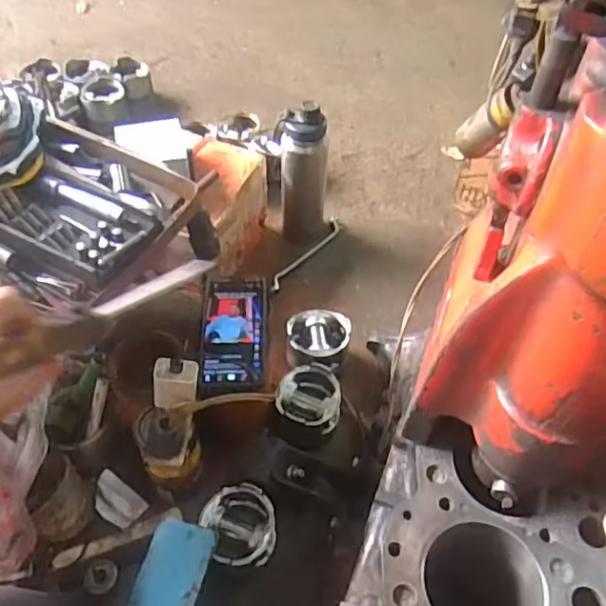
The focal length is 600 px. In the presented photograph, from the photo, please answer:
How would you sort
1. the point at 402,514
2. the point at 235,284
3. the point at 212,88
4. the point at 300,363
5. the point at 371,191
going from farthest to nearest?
the point at 212,88
the point at 371,191
the point at 300,363
the point at 235,284
the point at 402,514

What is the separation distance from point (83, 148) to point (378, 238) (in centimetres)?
59.4

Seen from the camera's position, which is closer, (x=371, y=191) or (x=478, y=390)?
(x=478, y=390)

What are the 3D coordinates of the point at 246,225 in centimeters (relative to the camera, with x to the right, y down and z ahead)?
(-9.6, -13.2, 101.3)

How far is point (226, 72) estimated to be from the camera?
146.4cm

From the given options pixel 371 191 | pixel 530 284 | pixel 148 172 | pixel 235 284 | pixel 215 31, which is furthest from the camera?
pixel 215 31

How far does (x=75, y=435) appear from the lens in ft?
2.560

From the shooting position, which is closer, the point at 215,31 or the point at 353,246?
the point at 353,246

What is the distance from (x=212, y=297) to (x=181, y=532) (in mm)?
285

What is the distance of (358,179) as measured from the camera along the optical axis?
1.231 meters

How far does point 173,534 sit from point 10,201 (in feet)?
1.378

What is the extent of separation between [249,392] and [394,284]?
463mm

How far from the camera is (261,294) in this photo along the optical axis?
762mm

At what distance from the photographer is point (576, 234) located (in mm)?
312

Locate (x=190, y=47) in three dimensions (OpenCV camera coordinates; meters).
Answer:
(-0.290, -0.657, 1.533)

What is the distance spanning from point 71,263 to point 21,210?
0.091 metres

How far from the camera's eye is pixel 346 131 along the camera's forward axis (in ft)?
4.349

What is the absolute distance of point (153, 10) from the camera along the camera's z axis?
5.371 feet

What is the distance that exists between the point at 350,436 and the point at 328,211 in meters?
0.474

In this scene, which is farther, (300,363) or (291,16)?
(291,16)

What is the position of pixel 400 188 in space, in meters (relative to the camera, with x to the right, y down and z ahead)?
(0.200, -0.235, 1.220)

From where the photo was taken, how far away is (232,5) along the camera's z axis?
5.542 ft

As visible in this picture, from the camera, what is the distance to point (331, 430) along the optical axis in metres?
0.852
